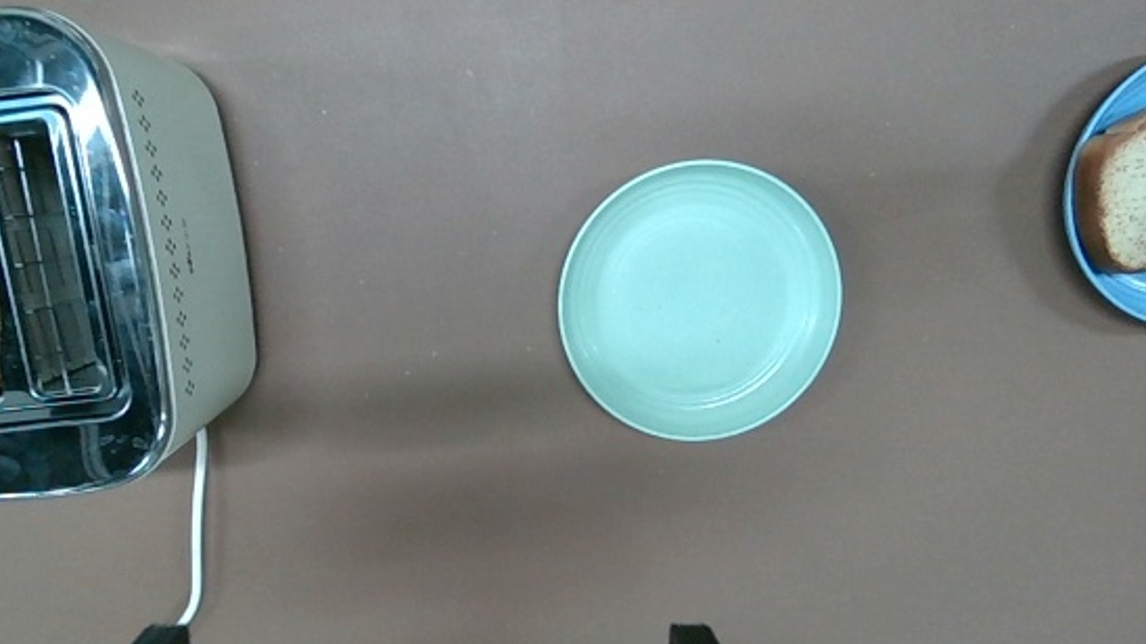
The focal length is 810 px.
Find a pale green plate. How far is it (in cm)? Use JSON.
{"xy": [701, 297], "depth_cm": 58.5}
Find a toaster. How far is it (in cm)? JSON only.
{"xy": [166, 243], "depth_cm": 43.4}
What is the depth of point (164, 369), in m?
0.426
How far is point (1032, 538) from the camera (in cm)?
62.0
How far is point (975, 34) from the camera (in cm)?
55.5
